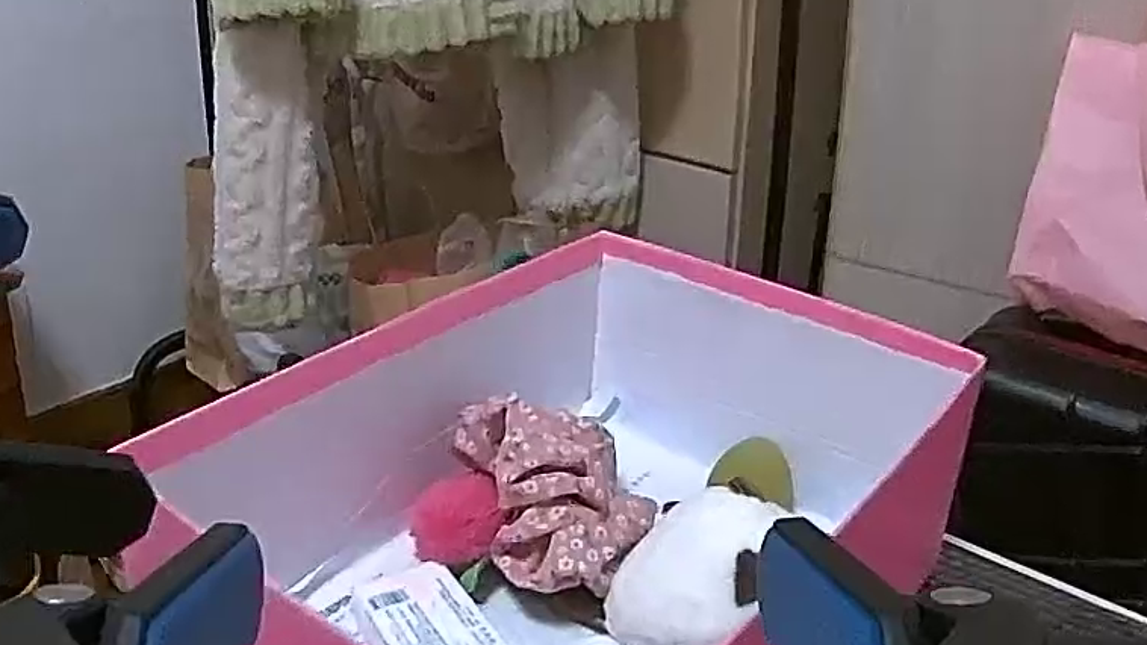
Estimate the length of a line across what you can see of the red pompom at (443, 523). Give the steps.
Physical size ≈ 3.8 cm
Endpoints: (411, 533), (501, 507)
Size in the image = √((501 - 411)² + (533 - 507)²) = 94 px
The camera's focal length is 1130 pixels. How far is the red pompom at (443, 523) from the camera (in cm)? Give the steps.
Depth = focal length · physical size / size in the image = 1130 · 3.8 / 94 = 45.7 cm
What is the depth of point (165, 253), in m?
1.741
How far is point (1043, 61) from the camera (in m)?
1.029
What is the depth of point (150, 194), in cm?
169.1
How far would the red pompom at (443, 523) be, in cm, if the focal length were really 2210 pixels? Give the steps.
Depth = focal length · physical size / size in the image = 2210 · 3.8 / 94 = 89.3 cm
